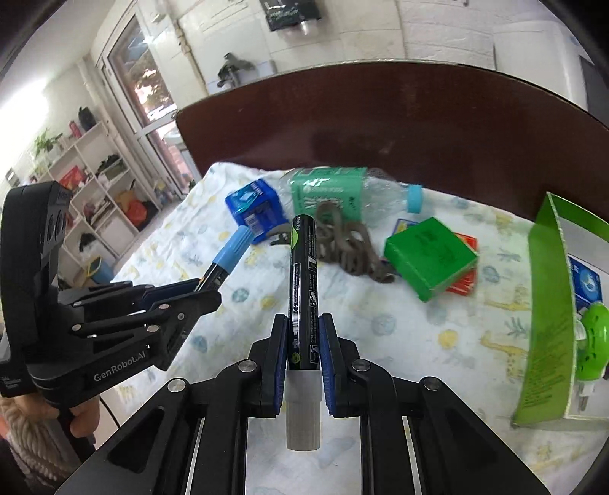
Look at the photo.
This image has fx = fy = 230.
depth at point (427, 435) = 0.047 m.
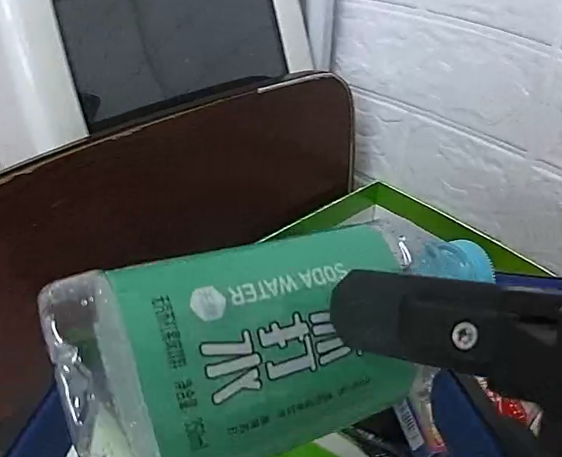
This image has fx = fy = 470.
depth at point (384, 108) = 0.357 m.
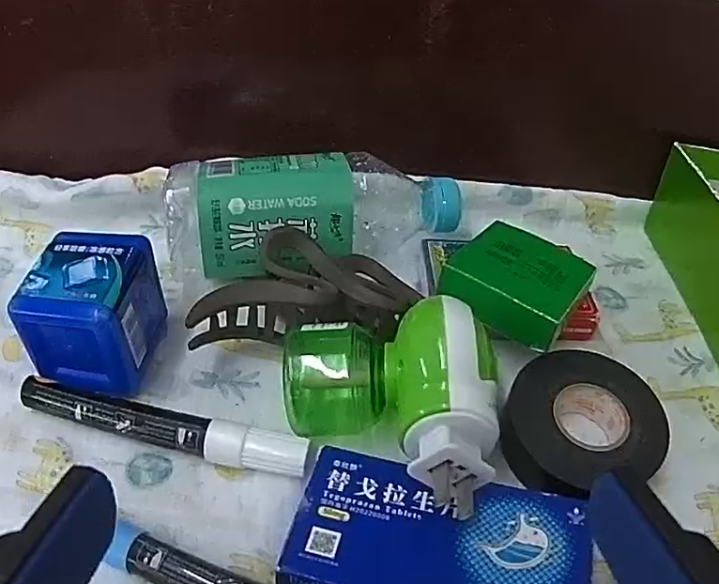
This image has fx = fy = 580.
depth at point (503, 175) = 0.341 m.
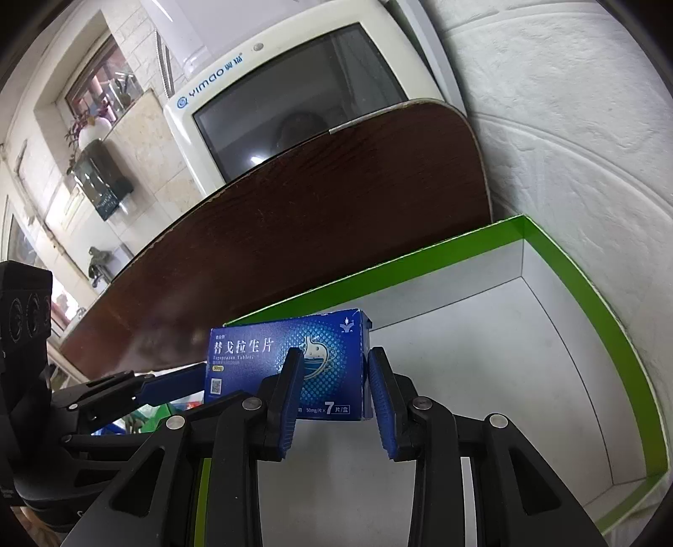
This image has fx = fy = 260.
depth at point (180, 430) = 0.061 m.
